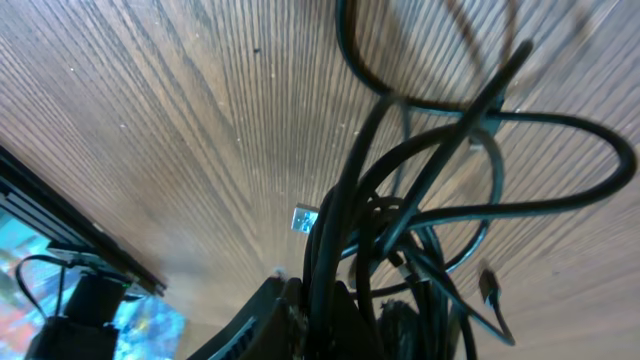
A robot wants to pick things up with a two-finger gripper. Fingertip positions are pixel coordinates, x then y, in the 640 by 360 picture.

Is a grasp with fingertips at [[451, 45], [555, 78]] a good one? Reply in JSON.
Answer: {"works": false, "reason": "slips"}

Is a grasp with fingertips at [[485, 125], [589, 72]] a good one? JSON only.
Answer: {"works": false, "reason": "misses"}

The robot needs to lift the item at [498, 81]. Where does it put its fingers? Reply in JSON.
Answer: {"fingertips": [[480, 84], [537, 38]]}

